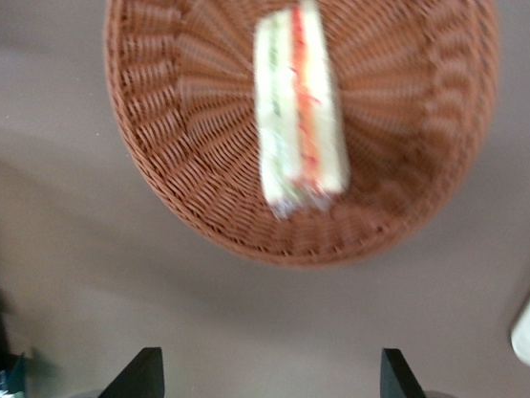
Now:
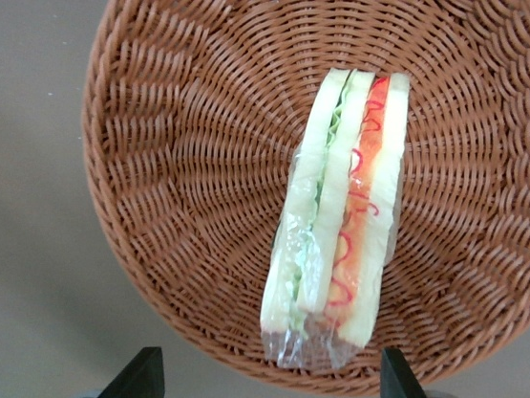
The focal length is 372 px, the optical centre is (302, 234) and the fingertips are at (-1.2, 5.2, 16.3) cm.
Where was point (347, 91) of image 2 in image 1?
[275, 30]
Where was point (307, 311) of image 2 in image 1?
[290, 180]
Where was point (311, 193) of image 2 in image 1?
[271, 109]
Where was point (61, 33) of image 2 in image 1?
[87, 89]
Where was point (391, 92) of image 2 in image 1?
[305, 15]
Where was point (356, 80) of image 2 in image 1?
[279, 19]
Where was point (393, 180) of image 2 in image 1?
[323, 76]
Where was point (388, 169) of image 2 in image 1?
[317, 71]
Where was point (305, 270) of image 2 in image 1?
[282, 157]
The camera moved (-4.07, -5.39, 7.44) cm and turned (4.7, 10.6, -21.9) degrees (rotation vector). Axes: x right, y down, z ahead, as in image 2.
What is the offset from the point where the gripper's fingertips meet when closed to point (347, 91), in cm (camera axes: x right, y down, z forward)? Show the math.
In image 1: (275, 30)
Lens distortion: small
With the camera's turn undone = (275, 30) rotated by (-4.7, -10.6, 21.9) degrees = (280, 57)
Shift in x = 280 - 347 = -67 px
Pixels from centre = 280 - 302 = -22 px
Depth = (focal length * move right - pixels from centre * move ahead) / shift = (372 * (-4.07) - (-22) * 7.44) / (-67) = (-1514.04 - (-163.68)) / (-67) = -1350.36 / (-67) = 20.2 cm
Right of the camera = (x - centre x) * depth / focal length = (347 - 302) * 20.2 / 372 = 2.4 cm
Down from the camera = (y - centre y) * depth / focal length = (91 - 234) * 20.2 / 372 = -7.8 cm
From the fingertips = (right, down, depth) - fingertips = (2.4, -7.8, 20.2) - (-1.2, 5.2, 16.3) = (3.6, -13.0, 3.9) cm
Would closing now pinch that exact spot? no
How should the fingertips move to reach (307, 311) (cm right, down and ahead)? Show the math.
In image 1: (290, 180)
Lens distortion: small
With the camera's turn undone = (290, 180) rotated by (-4.7, -10.6, 21.9) degrees = (238, 196)
Shift in y = 196 - 311 = -115 px
Pixels from centre = 196 - 234 = -38 px
Depth = (focal length * move down - pixels from centre * move ahead) / shift = (372 * (-5.39) - (-38) * 7.44) / (-115) = (-2005.08 - (-282.72)) / (-115) = -1722.36 / (-115) = 15.0 cm
Right of the camera = (x - centre x) * depth / focal length = (307 - 302) * 15.0 / 372 = 0.2 cm
Down from the camera = (y - centre y) * depth / focal length = (311 - 234) * 15.0 / 372 = 3.1 cm
From the fingertips = (right, down, depth) - fingertips = (0.2, 3.1, 15.0) - (-1.2, 5.2, 16.3) = (1.4, -2.1, -1.3) cm
Would closing now pinch that exact spot? no
